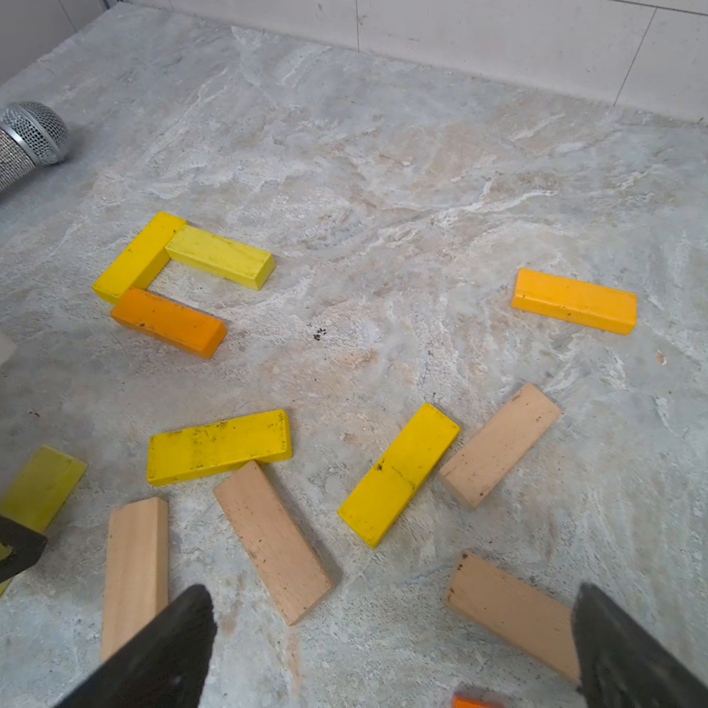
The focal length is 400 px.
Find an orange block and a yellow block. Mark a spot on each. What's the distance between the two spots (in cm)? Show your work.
Orange block: at (146, 313), depth ≈ 31.4 cm
Yellow block: at (386, 490), depth ≈ 24.6 cm
Gap across the image ≈ 22.0 cm
Depth gap = 31.4 - 24.6 = 6.8 cm
Distance = sqrt(gap across the image^2 + depth gap^2) = sqrt(22.0^2 + 6.8^2) = 23.0 cm
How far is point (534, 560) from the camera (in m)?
0.24
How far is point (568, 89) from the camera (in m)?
0.46
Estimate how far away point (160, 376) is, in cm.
30.6
